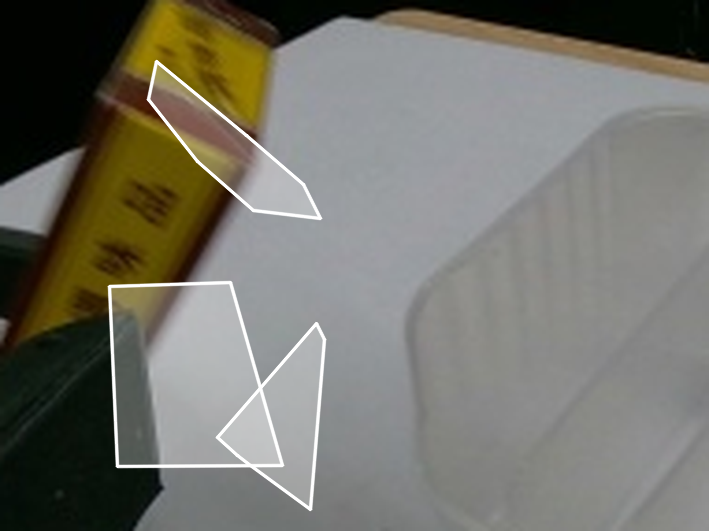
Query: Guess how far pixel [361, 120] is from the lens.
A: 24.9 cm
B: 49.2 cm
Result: B
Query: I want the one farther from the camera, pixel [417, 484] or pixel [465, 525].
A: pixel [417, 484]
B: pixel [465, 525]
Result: A
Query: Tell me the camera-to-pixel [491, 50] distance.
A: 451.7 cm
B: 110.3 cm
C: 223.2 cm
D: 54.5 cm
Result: D
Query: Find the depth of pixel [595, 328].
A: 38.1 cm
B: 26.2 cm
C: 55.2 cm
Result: B
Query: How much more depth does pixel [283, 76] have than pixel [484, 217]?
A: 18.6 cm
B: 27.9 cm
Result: A
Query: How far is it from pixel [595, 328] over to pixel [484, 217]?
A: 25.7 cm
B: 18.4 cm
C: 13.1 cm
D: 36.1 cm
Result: C
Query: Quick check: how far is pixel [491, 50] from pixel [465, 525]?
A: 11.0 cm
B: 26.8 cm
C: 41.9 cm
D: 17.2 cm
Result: C
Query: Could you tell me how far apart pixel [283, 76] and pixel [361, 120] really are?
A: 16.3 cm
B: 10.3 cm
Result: B
